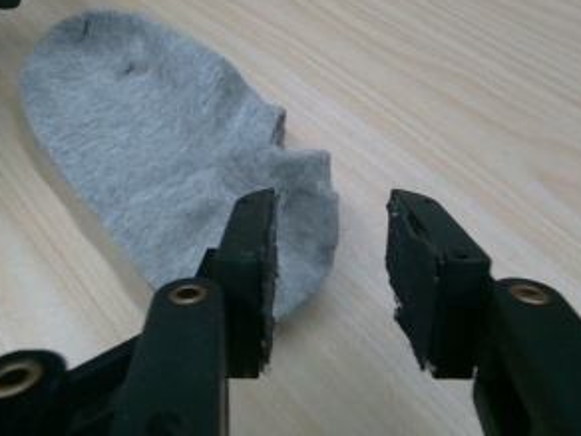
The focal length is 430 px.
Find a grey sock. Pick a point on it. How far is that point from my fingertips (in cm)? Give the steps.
Where the fingertips would meet: at (330, 222), depth ≈ 11.2 cm
Grey sock: at (158, 132), depth ≈ 17.4 cm
Forward = object depth − fingertip depth = 17.4 − 11.2 = 6.2 cm
Right of the fingertips ≈ -6.4 cm
Down from the fingertips ≈ -3.2 cm
Distance = √(forward² + right² + down²) = √(6.2² + (-6.4)² + (-3.2)²) = 9.5 cm
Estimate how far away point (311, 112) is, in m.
0.200
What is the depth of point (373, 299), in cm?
15.5
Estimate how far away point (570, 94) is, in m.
0.209
